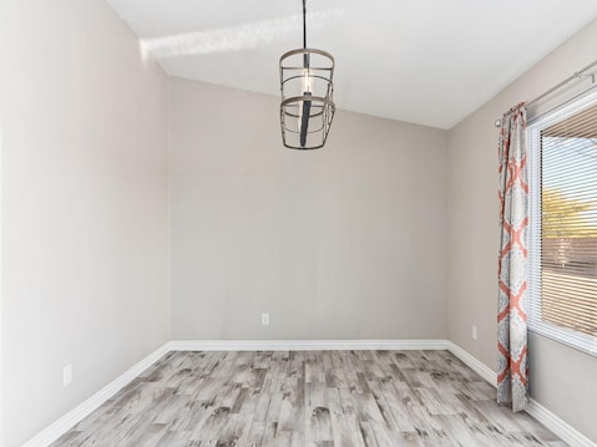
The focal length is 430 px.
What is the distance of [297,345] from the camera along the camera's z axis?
199 inches

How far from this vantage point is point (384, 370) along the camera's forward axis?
167 inches

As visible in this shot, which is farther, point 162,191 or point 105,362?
point 162,191

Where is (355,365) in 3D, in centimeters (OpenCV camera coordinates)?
(60, 149, 442)

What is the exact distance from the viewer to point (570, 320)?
2.86 meters

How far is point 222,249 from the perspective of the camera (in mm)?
5104

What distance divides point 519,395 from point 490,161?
6.72 feet

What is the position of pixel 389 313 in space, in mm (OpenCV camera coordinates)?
(1094, 1081, 5104)

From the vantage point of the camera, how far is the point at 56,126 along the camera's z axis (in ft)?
9.45

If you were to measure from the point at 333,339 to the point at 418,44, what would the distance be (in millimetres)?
3304

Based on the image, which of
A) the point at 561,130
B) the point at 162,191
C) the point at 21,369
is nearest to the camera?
the point at 21,369

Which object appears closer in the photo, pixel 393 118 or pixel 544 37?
pixel 544 37

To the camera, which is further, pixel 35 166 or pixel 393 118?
pixel 393 118

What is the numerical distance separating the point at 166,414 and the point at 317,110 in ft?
11.7

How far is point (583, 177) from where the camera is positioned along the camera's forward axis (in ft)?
9.09

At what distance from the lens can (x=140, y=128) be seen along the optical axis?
4.27 m

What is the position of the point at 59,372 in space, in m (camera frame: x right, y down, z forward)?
(-1.58, 0.99, 2.83)

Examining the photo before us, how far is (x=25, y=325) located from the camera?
8.24 feet

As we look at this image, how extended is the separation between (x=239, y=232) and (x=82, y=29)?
8.51ft

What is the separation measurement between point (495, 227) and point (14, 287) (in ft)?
12.1

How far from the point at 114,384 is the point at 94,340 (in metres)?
0.53

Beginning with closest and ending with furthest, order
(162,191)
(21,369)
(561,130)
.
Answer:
(21,369) < (561,130) < (162,191)

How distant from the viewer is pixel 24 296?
98.8 inches
